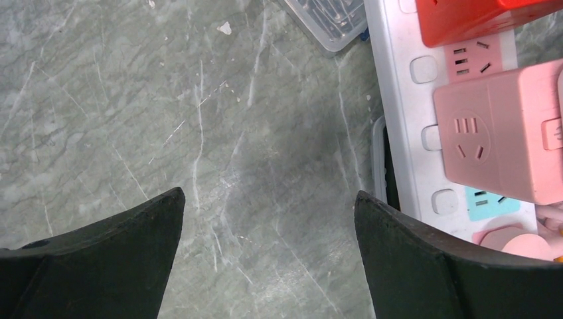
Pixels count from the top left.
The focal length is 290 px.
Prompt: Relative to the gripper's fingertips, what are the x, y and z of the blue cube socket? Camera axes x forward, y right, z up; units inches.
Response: (1.3, 5.5, -0.4)

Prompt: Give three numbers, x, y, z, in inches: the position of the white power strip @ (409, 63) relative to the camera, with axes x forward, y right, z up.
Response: (6.8, 3.1, 2.3)

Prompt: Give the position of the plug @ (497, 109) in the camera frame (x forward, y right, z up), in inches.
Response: (5.1, 3.9, 0.9)

